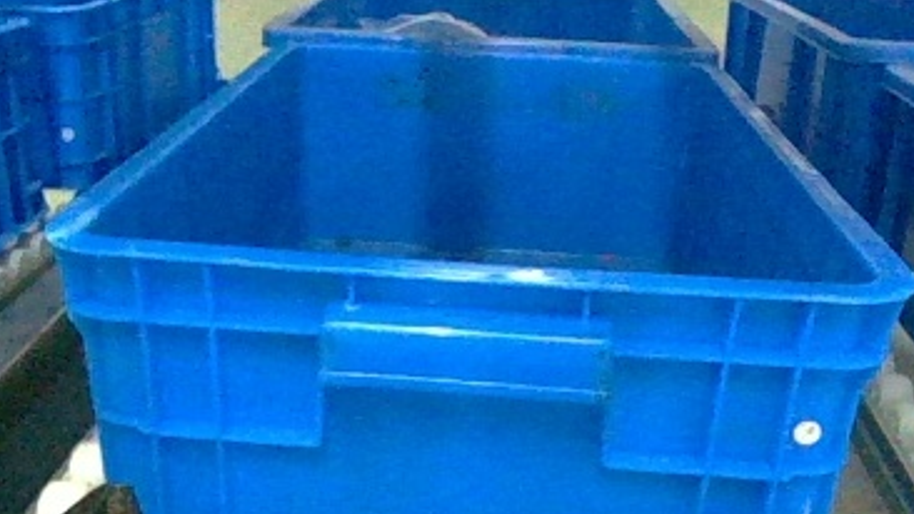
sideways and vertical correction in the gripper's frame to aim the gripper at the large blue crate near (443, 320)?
left by 0.6 inches, down by 4.8 inches

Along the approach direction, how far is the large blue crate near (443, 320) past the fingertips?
roughly 8.6 inches

